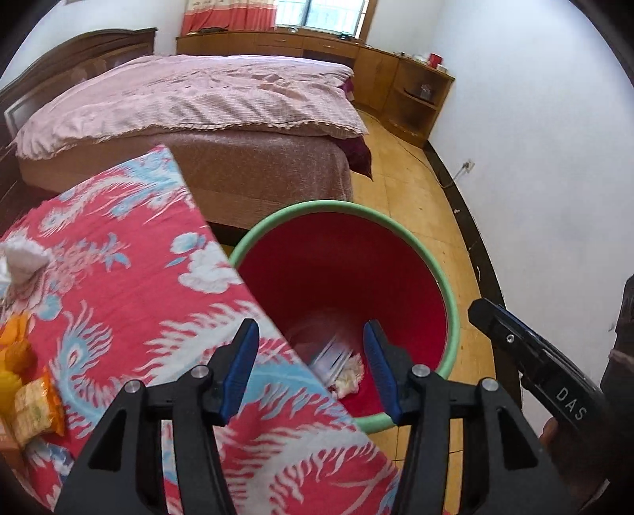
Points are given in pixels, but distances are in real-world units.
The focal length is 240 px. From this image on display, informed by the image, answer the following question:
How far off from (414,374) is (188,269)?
0.565 feet

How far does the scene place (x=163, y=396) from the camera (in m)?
0.062

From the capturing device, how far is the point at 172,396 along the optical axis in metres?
0.063

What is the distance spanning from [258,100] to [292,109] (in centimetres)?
11.2

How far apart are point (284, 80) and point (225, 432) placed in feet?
3.641

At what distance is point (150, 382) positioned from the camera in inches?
4.63

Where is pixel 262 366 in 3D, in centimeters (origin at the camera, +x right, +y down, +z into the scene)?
(-3.3, 6.6, 14.3)

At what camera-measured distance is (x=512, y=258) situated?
2.746ft

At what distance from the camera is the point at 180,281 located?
0.551ft

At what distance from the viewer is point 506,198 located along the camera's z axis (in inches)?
35.80

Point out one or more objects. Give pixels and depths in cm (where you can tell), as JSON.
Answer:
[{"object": "bin", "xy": [444, 285], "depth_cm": 23.9}, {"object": "clear wrapper", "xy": [337, 369]}, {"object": "white wad", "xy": [24, 258]}]

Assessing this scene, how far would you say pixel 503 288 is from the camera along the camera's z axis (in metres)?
0.869

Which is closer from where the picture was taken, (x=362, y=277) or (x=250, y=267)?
(x=250, y=267)

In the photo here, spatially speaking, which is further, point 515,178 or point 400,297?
point 515,178

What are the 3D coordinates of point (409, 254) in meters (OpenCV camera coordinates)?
(0.115, -0.010, 0.280)

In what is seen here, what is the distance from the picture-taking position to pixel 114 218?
191mm

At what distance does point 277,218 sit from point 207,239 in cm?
9.1
